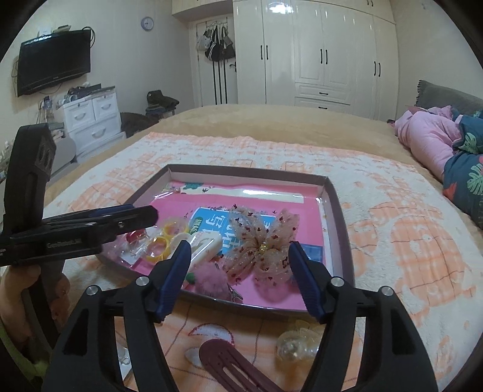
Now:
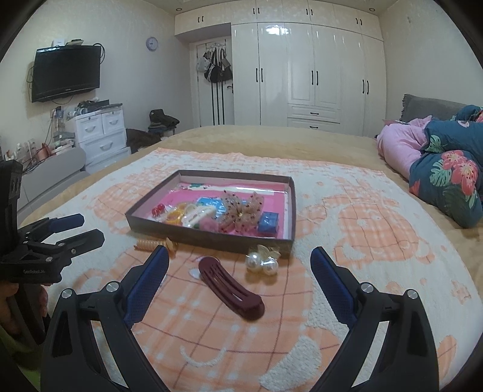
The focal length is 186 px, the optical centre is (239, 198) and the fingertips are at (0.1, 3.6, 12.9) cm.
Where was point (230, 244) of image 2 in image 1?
[249, 311]
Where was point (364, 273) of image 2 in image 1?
[423, 331]
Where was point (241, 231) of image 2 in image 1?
[265, 283]
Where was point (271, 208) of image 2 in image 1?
[303, 227]
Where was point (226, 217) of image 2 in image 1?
[240, 256]
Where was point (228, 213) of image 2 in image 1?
[242, 248]
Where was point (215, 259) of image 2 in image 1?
[226, 340]
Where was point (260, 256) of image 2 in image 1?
[302, 344]
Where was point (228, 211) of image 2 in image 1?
[242, 243]
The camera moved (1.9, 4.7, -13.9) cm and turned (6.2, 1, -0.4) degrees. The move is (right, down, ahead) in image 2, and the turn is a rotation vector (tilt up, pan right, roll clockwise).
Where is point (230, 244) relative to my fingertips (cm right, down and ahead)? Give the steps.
In image 1: (249, 311)
Lens distortion: too large to triangulate
Depth by eye ≈ 26.8 cm
Right of the camera ≈ -1.3 cm
Down from the camera ≈ 6.8 cm
Offset = (right, down, depth) - fingertips = (-1.3, 6.8, 26.8) - (0.1, 3.6, 12.9) = (-1.4, 3.2, 13.9) cm
Is that point where the fingertips would close? no
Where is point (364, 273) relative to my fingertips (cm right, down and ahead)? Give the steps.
In image 1: (423, 331)
Lens distortion: too large to triangulate
Depth by eye ≈ 20.7 cm
Right of the camera ≈ 18.0 cm
Down from the camera ≈ 10.8 cm
Offset = (right, down, depth) - fingertips = (18.0, 10.8, 20.7) - (0.1, 3.6, 12.9) = (17.9, 7.2, 7.8) cm
Is that point where the fingertips would close? no
